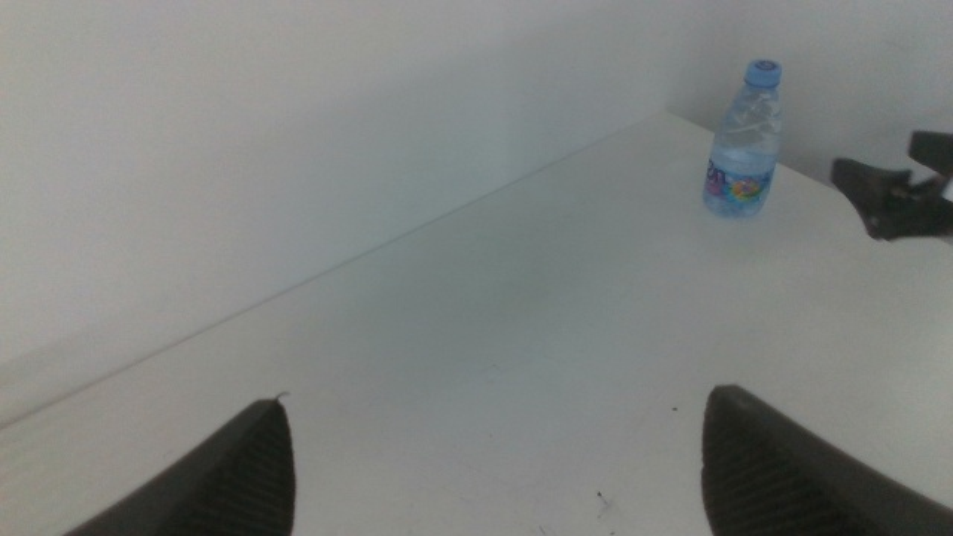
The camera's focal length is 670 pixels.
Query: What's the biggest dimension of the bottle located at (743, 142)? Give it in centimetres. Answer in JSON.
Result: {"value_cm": 16.0}
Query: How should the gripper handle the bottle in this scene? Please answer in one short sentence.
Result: Grasp it gently around the middle and keep it upright, so that the thin plastic is not crushed.
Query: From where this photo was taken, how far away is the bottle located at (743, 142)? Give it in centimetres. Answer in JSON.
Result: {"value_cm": 67.1}
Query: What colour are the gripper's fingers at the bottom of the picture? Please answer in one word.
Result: Black
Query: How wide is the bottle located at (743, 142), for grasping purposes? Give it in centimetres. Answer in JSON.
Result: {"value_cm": 6.3}
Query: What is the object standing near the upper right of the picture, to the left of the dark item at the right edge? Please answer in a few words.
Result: A plastic water bottle
